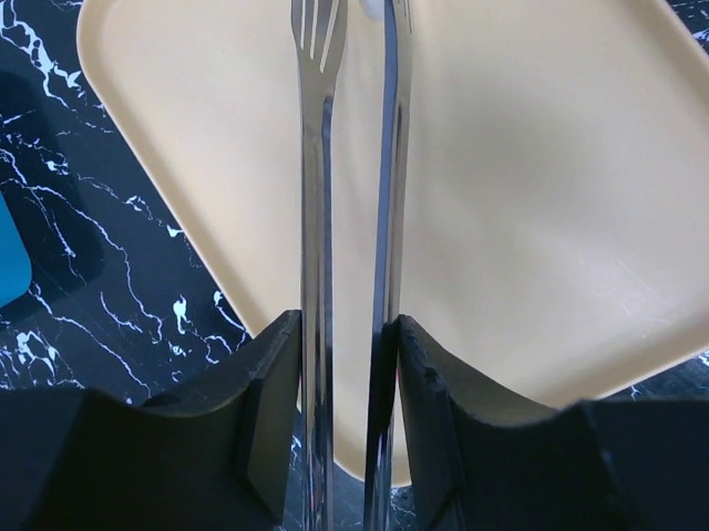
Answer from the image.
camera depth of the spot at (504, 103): 18cm
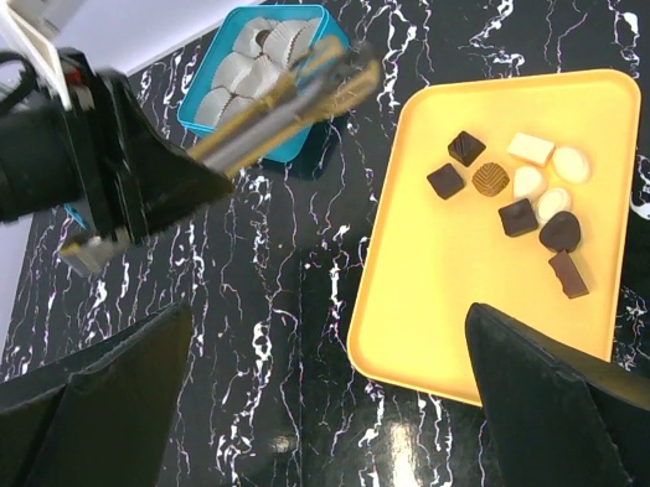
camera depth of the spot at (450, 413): 41cm
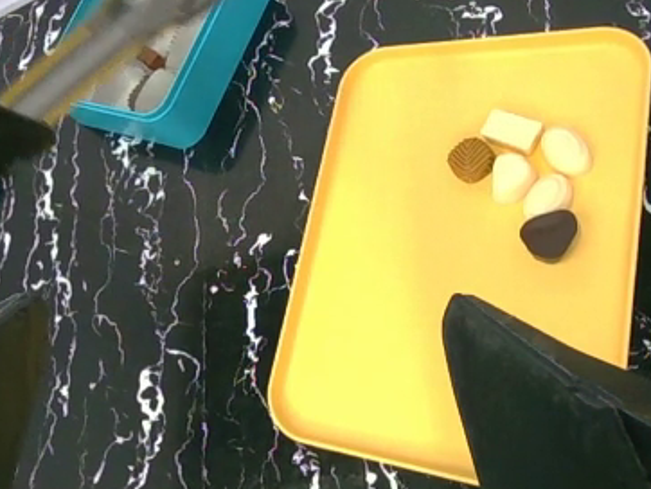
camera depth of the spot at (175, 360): 55cm
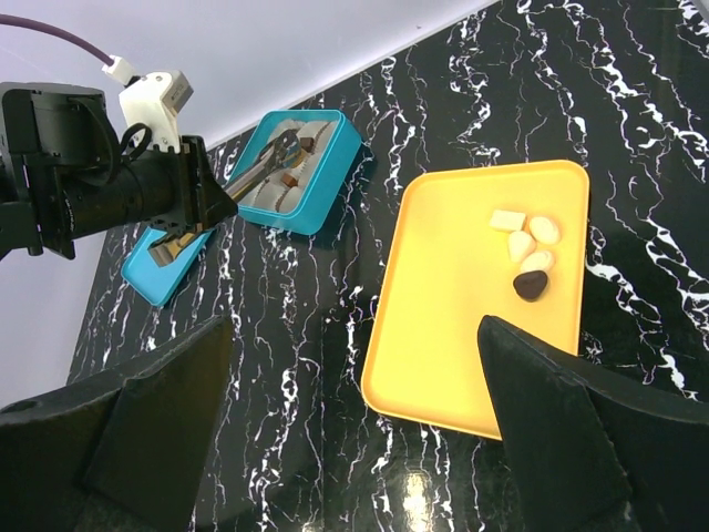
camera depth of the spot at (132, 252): 87cm
